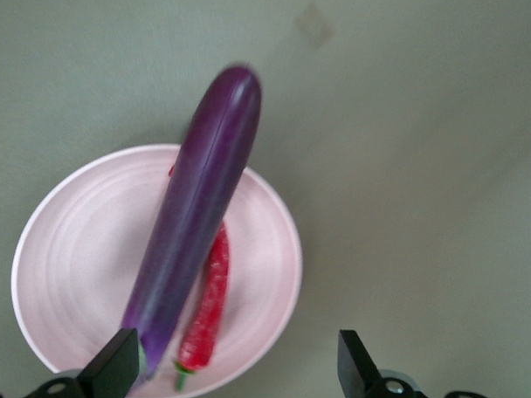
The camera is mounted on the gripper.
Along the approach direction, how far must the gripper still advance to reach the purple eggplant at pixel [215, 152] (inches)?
1.4 in
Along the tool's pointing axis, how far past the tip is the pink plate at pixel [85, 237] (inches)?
3.1 in
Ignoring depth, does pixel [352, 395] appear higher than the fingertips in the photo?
no
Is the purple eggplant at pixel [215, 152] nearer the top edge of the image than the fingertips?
yes
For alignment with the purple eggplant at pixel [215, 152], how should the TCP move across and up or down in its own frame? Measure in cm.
left: 1.6 cm and up: 9.1 cm
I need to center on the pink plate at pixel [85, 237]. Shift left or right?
left
